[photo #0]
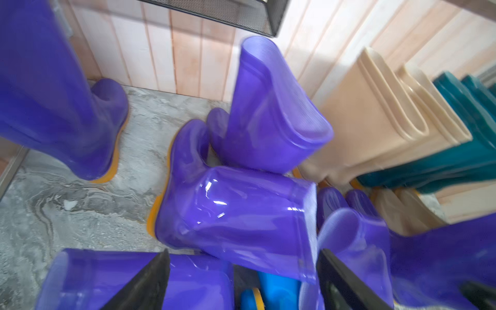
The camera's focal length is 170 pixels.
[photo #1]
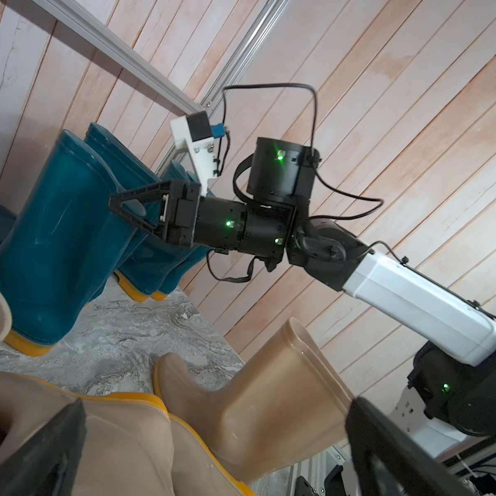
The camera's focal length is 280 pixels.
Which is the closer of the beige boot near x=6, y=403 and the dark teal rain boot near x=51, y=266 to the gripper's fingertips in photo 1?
the beige boot
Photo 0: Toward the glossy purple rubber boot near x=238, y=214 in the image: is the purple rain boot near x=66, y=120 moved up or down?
down
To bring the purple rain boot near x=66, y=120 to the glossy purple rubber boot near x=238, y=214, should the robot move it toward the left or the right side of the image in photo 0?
right
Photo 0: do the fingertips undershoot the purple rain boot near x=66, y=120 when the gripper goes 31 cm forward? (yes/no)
no
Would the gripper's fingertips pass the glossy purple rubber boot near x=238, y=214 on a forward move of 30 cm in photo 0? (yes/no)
yes
